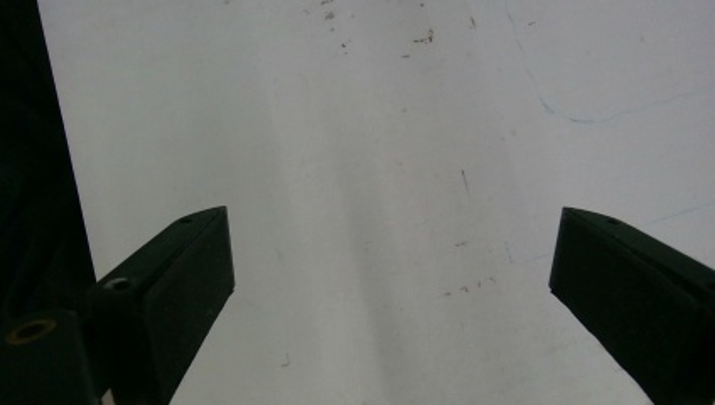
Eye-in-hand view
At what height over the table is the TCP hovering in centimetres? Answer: about 11.7 cm
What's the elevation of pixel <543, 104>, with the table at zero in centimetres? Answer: about 0.0 cm
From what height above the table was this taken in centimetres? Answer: about 22.9 cm
